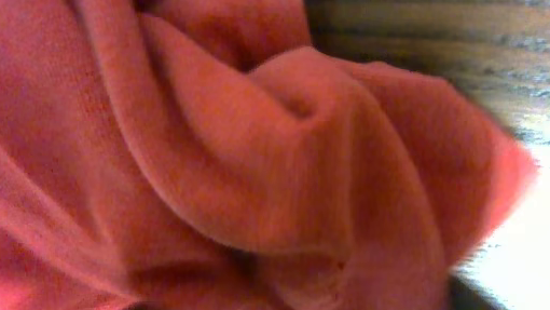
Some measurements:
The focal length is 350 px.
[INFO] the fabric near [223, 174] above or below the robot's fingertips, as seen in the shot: Above
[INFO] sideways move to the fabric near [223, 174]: Left 1.9 cm
